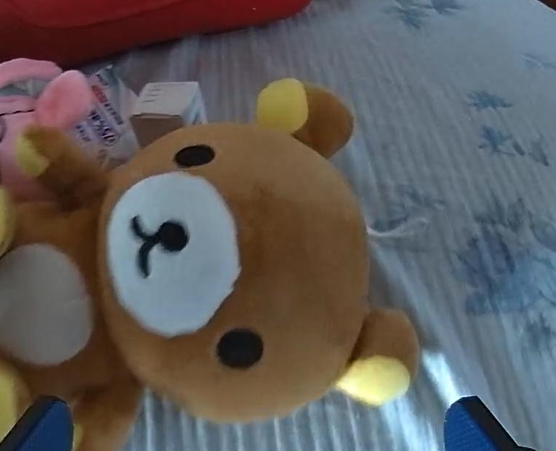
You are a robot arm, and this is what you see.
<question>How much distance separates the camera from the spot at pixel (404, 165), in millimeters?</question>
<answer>It's 267 millimeters away.</answer>
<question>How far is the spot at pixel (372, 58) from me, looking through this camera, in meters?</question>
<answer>0.329 meters from the camera.</answer>
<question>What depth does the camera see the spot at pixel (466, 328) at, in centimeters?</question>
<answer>Estimated at 20.7 centimeters.</answer>
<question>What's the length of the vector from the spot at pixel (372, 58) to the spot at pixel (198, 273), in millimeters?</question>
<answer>Best guess: 268 millimeters.</answer>
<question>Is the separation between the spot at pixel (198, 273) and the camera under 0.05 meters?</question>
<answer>no</answer>
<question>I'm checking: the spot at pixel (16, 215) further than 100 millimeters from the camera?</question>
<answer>yes</answer>
